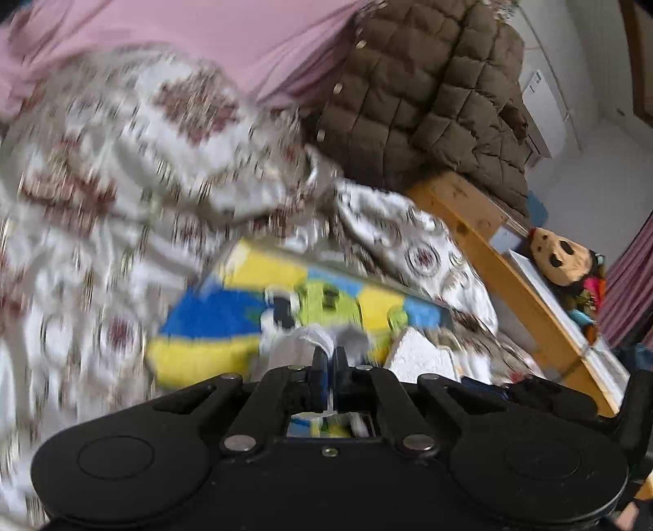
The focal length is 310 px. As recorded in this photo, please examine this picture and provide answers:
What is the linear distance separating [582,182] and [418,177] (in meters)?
2.58

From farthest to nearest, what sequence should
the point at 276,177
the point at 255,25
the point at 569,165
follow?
the point at 569,165, the point at 255,25, the point at 276,177

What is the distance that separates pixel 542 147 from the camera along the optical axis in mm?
1536

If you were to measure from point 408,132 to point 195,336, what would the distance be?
652 mm

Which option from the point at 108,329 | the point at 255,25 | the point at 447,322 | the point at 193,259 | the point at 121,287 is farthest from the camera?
the point at 255,25

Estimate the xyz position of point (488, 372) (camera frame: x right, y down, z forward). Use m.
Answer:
(0.212, 0.121, 0.359)

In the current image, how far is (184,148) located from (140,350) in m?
0.31

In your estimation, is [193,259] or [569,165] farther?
[569,165]

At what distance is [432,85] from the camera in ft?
1.97

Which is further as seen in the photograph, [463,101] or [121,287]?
[463,101]

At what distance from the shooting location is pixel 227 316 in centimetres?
37.7

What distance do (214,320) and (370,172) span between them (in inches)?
20.86

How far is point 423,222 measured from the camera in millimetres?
607

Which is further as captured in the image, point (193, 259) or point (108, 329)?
point (193, 259)

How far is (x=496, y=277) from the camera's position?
552 millimetres

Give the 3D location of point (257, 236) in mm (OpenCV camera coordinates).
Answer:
(-116, -73, 470)

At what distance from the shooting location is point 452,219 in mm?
633

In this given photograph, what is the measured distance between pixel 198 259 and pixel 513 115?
35.06 inches

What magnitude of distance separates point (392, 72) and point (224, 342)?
0.70m

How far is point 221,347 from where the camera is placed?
345mm

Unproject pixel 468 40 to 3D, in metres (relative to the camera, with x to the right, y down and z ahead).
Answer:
(0.331, -0.583, 0.505)

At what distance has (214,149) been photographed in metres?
0.44

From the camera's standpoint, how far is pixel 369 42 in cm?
60.8
